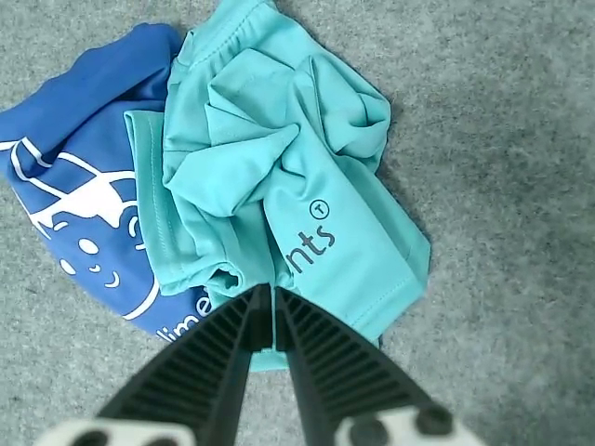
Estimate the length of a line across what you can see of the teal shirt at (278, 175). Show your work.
Real size ~ 15.0 cm
Endpoints: (139, 215), (384, 145)
Size in the image = sqrt((384 - 139)**2 + (215 - 145)**2) = 255 px
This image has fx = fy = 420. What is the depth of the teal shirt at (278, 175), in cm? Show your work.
Depth = focal length * real size / size in the image = 420 * 15.0 / 255 = 24.7 cm
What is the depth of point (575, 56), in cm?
24.4
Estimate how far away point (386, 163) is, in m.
0.262
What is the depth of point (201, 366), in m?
0.093
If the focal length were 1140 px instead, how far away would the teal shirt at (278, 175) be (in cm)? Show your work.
Depth = focal length * real size / size in the image = 1140 * 15.0 / 255 = 67.1 cm
